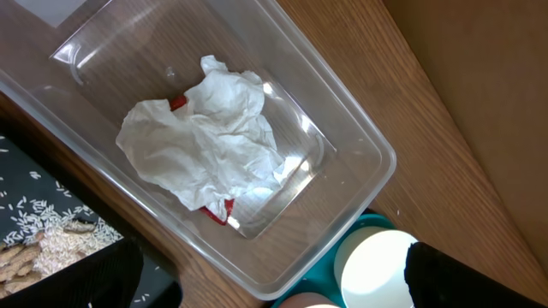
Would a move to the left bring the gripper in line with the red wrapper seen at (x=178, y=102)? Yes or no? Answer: Yes.
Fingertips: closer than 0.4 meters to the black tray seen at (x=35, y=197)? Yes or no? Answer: Yes.
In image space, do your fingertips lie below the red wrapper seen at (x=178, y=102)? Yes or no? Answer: Yes.
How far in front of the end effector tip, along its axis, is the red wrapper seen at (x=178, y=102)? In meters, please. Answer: 0.199 meters.
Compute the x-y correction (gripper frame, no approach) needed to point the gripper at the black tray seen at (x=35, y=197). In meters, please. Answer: Left by 0.240 meters and down by 0.088 meters.
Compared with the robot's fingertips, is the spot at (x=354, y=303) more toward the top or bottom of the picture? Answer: Bottom.
